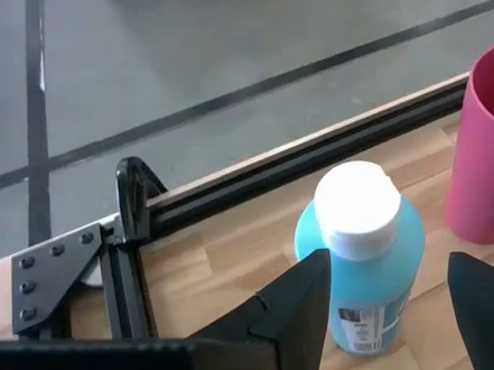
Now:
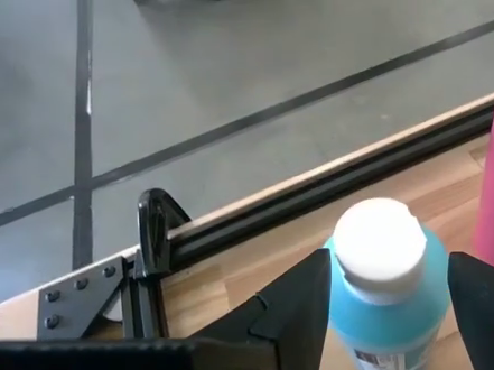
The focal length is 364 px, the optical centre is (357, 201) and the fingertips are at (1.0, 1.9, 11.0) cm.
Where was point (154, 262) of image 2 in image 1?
[134, 229]
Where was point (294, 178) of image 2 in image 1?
[270, 151]
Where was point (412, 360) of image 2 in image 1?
[390, 317]
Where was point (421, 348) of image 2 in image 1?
[397, 303]
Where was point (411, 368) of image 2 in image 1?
[388, 325]
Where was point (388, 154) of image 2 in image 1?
[364, 127]
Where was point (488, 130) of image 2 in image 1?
[461, 104]
